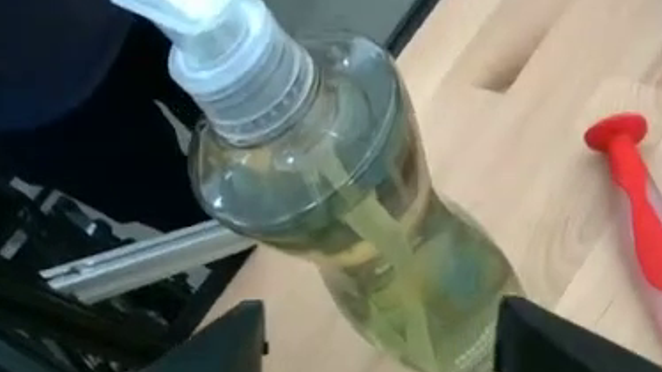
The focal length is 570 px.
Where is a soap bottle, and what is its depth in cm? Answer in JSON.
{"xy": [353, 204], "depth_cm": 14.1}
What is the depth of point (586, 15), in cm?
35.8
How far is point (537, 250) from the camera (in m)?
0.305
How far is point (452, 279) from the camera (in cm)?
20.1
